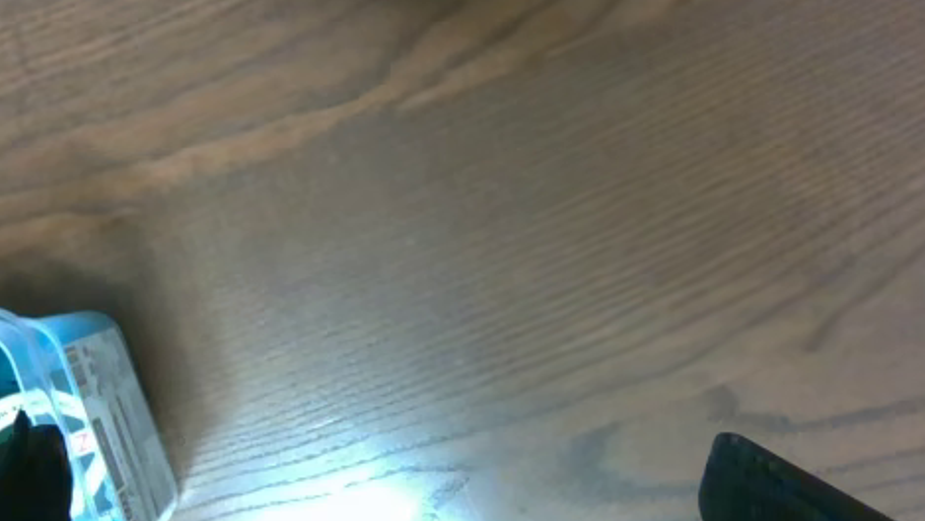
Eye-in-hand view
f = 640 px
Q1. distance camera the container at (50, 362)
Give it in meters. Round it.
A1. Approximately 0.25 meters.

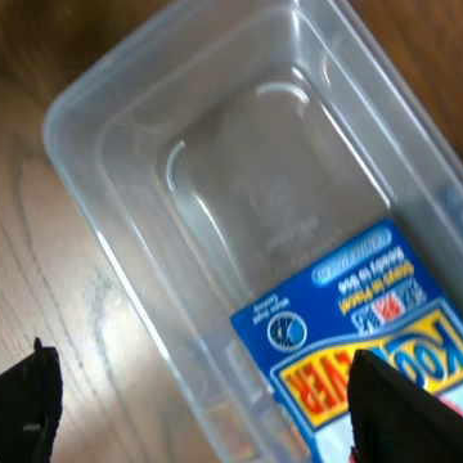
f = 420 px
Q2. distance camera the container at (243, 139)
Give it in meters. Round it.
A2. Approximately 0.26 meters.

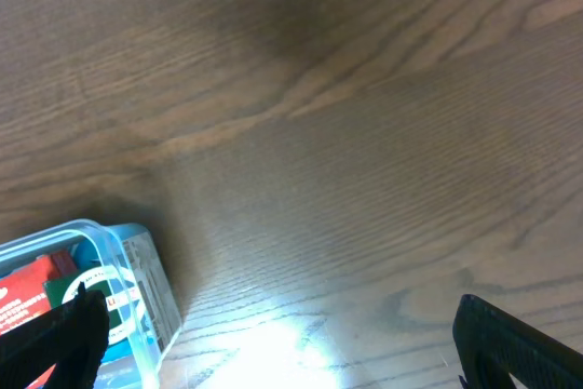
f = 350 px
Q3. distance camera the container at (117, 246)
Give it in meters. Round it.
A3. Approximately 0.25 meters.

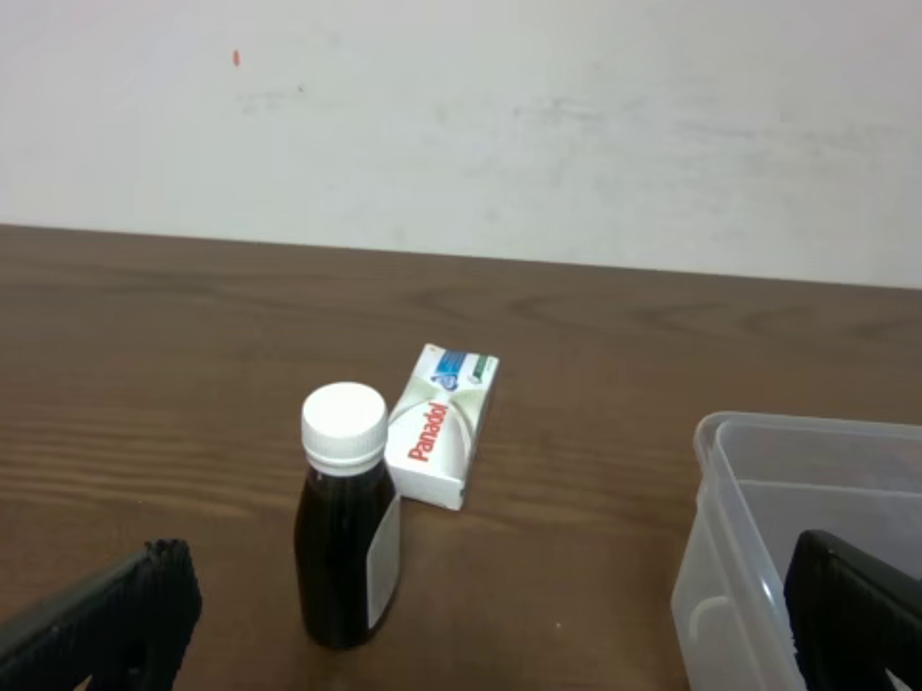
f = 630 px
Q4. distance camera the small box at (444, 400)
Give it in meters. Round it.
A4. Approximately 0.37 meters.

